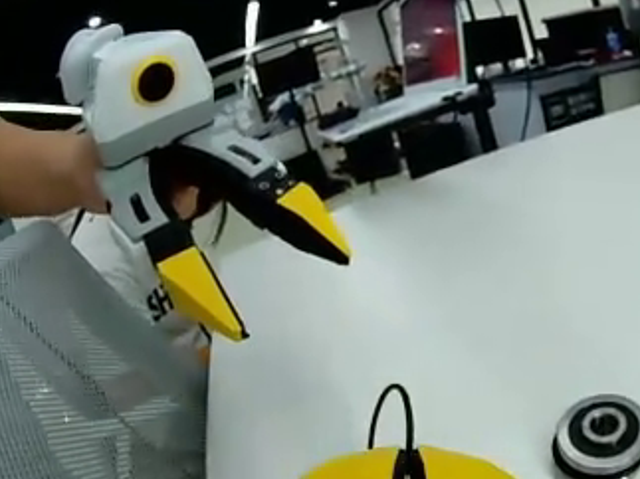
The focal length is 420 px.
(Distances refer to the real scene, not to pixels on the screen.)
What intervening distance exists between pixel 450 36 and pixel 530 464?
0.693m

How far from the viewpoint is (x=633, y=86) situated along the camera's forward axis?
1.783 metres

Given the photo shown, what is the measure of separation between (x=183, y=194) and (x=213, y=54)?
5.583m

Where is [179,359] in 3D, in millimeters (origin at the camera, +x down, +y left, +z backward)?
(102, 126, -342)

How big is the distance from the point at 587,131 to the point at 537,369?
58.4cm

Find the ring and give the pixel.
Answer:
[389, 418]

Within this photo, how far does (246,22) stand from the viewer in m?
4.711

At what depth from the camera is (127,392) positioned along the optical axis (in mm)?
271

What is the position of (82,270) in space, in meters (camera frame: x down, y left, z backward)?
(0.025, 0.201, -0.309)

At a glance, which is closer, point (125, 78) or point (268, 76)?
point (125, 78)

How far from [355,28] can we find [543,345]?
18.140 feet

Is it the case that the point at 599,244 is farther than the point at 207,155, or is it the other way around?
the point at 599,244

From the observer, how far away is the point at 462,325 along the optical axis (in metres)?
0.266

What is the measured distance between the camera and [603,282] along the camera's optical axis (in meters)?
0.241

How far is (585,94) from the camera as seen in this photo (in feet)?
5.933

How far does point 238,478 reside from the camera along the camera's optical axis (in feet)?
0.686

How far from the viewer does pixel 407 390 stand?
0.748 ft

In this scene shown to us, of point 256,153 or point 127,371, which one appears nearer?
point 256,153
